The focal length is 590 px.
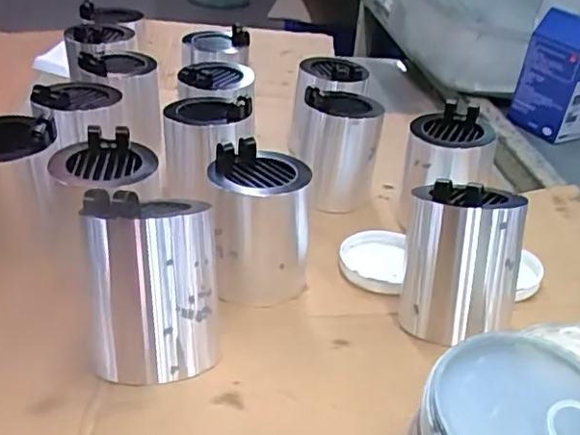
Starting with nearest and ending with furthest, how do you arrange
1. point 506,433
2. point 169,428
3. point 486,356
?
point 506,433 → point 486,356 → point 169,428

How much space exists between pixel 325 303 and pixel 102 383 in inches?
8.39

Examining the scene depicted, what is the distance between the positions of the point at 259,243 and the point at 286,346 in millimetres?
94

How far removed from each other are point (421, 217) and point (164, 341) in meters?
0.210

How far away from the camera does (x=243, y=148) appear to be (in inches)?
20.64

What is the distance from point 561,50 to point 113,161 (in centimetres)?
64.4

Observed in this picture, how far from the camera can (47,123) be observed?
52.0cm

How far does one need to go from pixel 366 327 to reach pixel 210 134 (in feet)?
0.788

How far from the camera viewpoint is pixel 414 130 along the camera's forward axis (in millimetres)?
601

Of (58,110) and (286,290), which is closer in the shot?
(286,290)

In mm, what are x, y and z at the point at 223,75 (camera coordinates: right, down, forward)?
(-78, -165, 704)

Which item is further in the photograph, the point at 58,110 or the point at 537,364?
the point at 58,110

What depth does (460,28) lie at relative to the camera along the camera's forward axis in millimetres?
920

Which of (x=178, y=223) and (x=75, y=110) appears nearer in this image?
(x=178, y=223)

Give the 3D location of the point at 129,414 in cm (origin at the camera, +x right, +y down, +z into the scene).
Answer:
(-9.5, 11.6, 34.4)

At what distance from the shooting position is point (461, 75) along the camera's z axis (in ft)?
2.999

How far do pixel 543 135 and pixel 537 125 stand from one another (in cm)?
2.9

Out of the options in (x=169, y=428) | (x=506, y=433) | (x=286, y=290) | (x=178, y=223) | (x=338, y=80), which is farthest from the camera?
(x=338, y=80)

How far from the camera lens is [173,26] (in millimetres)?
1075

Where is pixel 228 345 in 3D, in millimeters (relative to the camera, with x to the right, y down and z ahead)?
(-48, 100, 457)

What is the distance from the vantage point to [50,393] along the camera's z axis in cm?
36.6

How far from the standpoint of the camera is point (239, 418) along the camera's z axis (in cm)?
34.0

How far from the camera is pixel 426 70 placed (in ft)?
3.375
